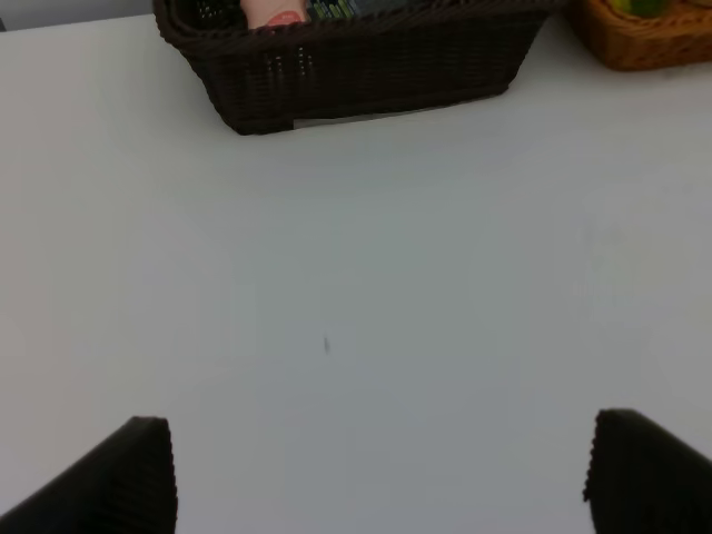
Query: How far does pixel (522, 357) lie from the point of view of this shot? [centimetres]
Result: Somewhere near 41.5 cm.
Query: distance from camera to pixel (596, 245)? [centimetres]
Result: Approximately 46.6 cm.
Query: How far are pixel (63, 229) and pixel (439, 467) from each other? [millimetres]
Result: Looks like 298 mm.
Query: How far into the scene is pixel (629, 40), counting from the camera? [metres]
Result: Somewhere near 0.531 m.
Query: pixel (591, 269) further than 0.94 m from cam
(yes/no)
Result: No
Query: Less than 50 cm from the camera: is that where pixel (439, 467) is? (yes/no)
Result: Yes
